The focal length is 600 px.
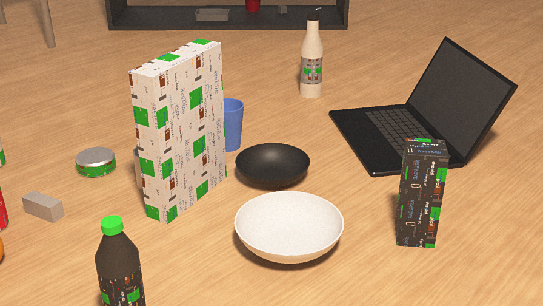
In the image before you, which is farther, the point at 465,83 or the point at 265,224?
the point at 465,83

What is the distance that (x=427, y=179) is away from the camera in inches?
40.02

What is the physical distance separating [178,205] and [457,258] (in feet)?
1.729

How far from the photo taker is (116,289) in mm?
850

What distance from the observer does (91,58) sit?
1.944 m

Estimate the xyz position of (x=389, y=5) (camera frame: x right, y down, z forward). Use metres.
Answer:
(0.492, -0.615, 2.496)

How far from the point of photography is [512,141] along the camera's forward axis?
1444 millimetres

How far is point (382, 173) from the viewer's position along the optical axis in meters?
1.296

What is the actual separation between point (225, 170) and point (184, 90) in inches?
10.06

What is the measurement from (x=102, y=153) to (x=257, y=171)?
1.133 ft

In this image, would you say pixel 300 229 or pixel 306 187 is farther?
pixel 306 187

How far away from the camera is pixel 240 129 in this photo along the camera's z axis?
1.388m

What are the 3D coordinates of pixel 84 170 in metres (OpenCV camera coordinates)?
(-0.402, 0.037, 1.287)

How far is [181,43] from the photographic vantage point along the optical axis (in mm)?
2074

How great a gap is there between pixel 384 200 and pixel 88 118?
80.6 centimetres

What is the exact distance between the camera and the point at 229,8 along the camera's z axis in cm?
239.9

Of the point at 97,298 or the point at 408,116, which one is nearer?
the point at 97,298
